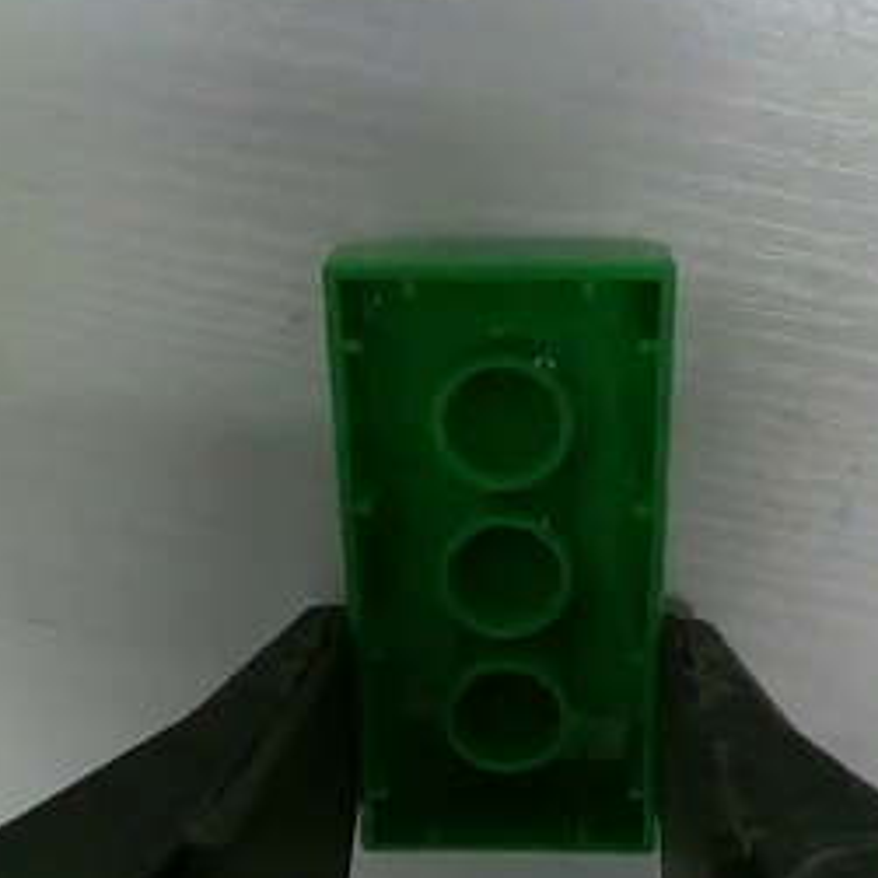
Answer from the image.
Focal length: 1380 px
Question: How broad is the green lego located at (498, 365) in cm? Format: JSON
Answer: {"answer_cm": 3.1}

